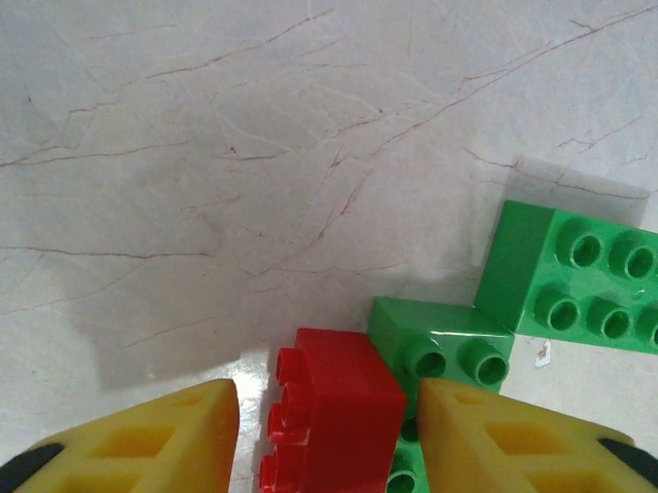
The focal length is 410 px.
Moving the center of a region of interest from the green brick seen at <442, 344> over to the red brick seen at <334, 401>, is the horizontal move to the left or right? left
Numbering them 1 and 2 from the left in this photo, which gets number 1, the green brick seen at <442, 344> or the red brick seen at <334, 401>? the red brick
